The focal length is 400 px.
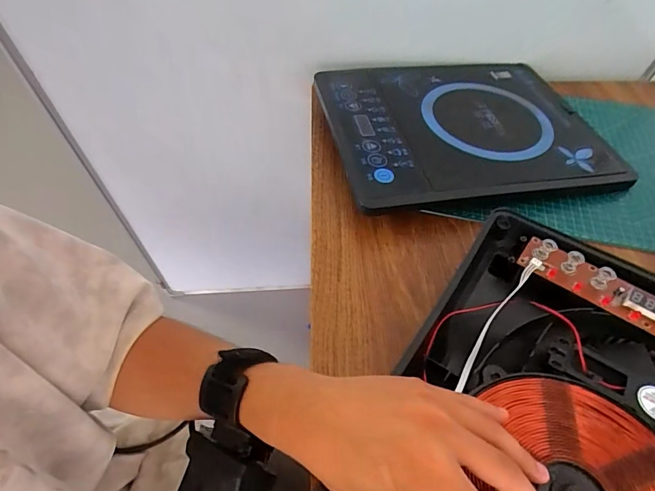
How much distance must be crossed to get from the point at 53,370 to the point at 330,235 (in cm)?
26.6

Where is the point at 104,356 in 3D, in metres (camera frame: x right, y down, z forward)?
(-0.170, 0.084, 0.307)

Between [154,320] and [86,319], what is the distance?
49 millimetres

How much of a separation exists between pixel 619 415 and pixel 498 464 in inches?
4.69

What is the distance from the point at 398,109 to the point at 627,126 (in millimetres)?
338

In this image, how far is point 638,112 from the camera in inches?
24.18

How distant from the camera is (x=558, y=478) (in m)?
0.254

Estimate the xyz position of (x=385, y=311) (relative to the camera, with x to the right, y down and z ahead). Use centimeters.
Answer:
(5.5, 6.2, 38.1)

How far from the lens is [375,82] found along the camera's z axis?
1.887 ft

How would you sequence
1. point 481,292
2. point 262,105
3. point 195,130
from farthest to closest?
point 195,130 → point 262,105 → point 481,292

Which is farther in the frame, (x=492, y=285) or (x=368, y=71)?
(x=368, y=71)

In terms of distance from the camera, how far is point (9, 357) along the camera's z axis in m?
0.233

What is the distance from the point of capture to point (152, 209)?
1.060 meters

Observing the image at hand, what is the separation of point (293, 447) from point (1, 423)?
0.600 feet

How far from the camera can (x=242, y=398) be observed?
0.254 meters

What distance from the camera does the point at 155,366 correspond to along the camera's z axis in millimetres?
298

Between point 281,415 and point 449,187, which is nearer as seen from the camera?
point 281,415

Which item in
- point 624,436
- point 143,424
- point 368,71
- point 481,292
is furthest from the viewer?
point 368,71

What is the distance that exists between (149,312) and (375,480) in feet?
0.727

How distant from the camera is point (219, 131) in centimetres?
88.9

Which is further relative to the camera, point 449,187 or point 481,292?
point 449,187

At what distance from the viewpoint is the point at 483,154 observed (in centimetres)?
48.5

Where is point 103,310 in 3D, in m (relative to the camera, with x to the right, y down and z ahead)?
(-0.179, 0.052, 0.320)
